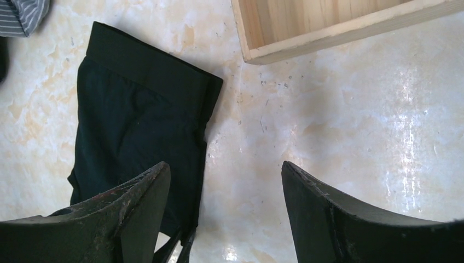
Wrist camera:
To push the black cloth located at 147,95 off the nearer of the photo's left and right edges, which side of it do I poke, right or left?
Right.

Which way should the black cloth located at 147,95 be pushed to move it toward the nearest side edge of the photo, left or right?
Left.

